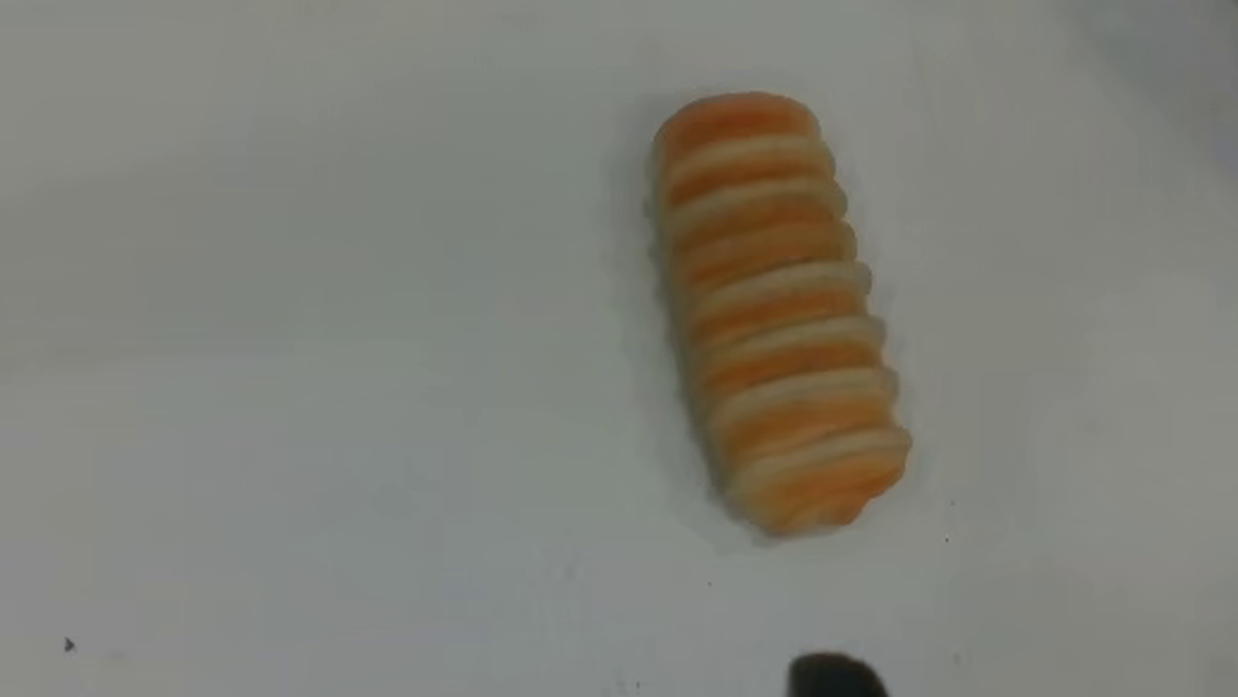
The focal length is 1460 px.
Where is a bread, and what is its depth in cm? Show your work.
Location: (777, 310)
Edge pixels: (723, 96), (821, 529)
Span in pixels = √((821 − 723)² + (529 − 96)²) = 444 px
Physical span ≈ 14.7 cm
Distance = focal length × physical span ÷ span in pixels = 1460 × 14.7 ÷ 444 = 48.3 cm
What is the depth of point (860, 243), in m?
0.511
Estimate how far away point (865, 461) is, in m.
0.447
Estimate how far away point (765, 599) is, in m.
0.469
